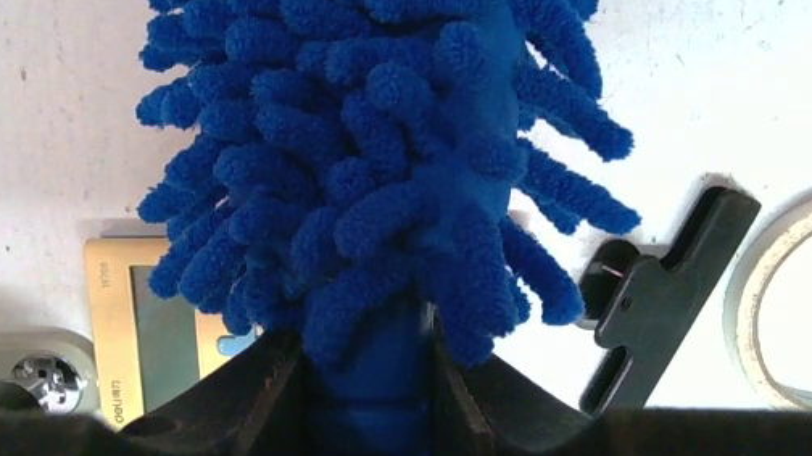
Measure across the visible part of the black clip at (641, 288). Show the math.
Real size ≈ 4.3 cm
Edges: (593, 259), (694, 319)
Apparent size = sqrt((694 - 593)^2 + (319 - 259)^2) = 117 px
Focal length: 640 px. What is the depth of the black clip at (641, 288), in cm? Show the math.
Distance = focal length * real size / apparent size = 640 * 4.3 / 117 = 23.5 cm
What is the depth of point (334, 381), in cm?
10.6
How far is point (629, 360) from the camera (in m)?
0.231
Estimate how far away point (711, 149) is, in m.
0.224
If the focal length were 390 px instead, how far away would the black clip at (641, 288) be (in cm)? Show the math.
Distance = focal length * real size / apparent size = 390 * 4.3 / 117 = 14.3 cm
